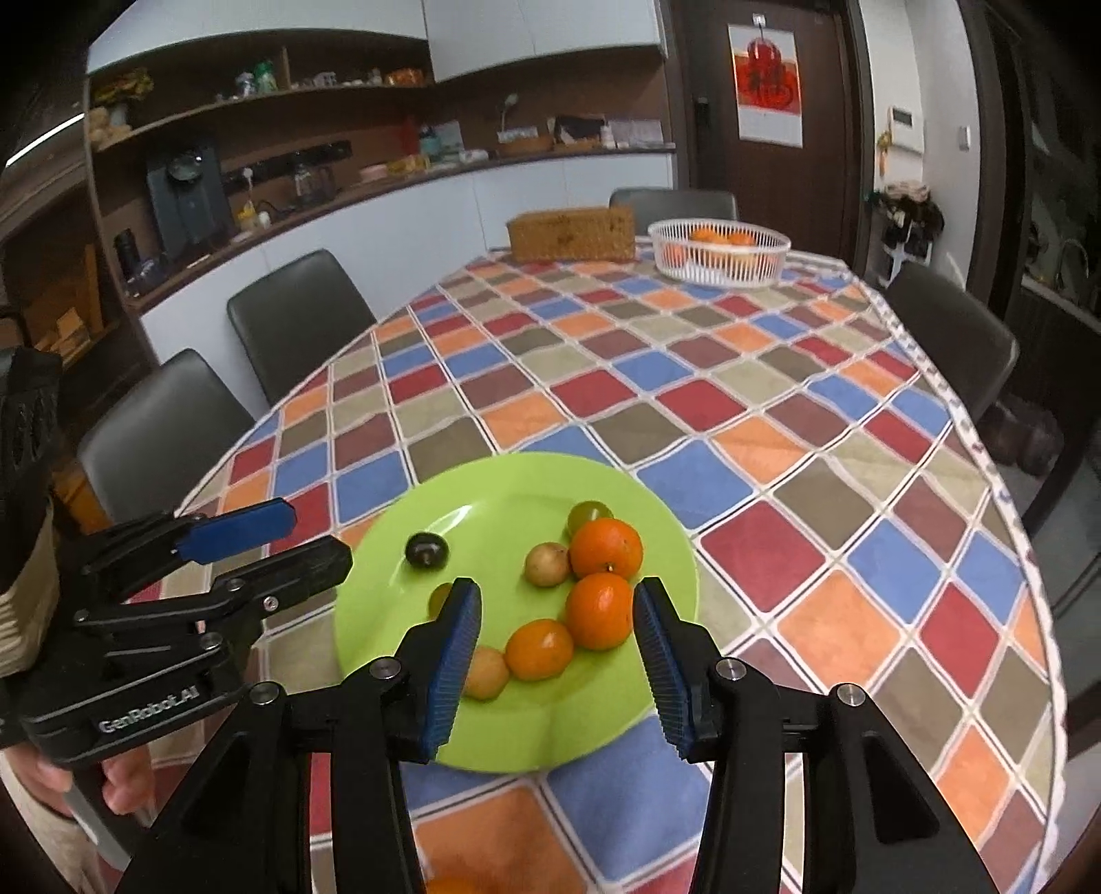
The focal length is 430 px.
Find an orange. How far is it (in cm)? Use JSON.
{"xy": [599, 611], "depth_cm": 19.9}
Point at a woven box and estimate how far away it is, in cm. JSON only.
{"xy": [572, 234], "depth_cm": 74.9}
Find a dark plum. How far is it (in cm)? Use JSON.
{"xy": [426, 551], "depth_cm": 25.7}
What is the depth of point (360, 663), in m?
0.206
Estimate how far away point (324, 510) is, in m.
0.331
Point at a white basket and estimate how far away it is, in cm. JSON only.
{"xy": [720, 249], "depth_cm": 56.0}
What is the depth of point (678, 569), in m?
0.232
